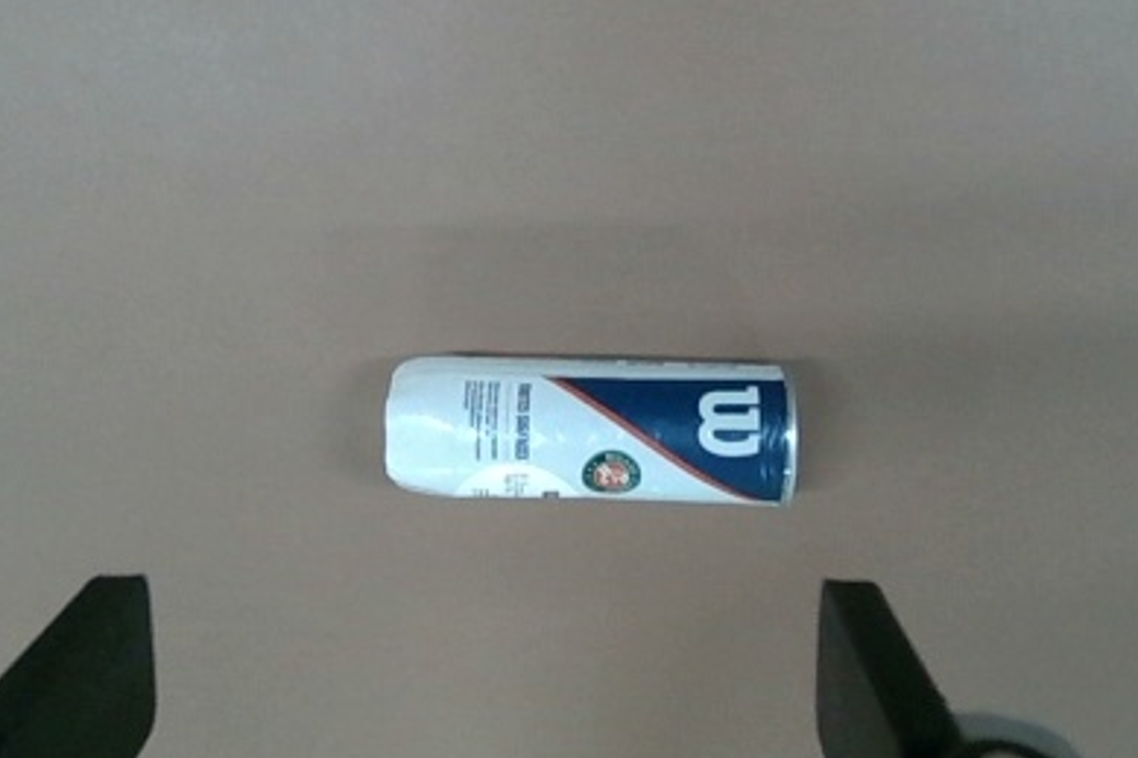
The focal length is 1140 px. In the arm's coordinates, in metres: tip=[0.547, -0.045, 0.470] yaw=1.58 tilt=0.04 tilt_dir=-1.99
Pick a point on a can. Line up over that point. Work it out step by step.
Can: pixel (478, 425)
Spot straight below the gripper: (571, 267)
Gap right in the image ≈ -0.047 m
Gap up in the image ≈ -0.072 m
Image right, in the arm's axes = (cos(yaw), sin(yaw)) = (cos(1.58), sin(1.58)) = (-0.009, 1.000)
Image up, in the arm's axes = (-sin(yaw), cos(yaw)) = (-1.000, -0.009)
Move = gap right × image right + gap up × image up = -0.047 × (-0.009, 1.000) + (-0.072) × (-1.000, -0.009) = (0.072, -0.046) m
Goal = tip + move = (0.547, -0.045) + (0.072, -0.046) = (0.619, -0.091) m
Distance to move = √(0.072² + (-0.046)²) = 0.085 m
Lined up to begin with (within 0.02 m)? 0.085 ≥ 0.02, so no
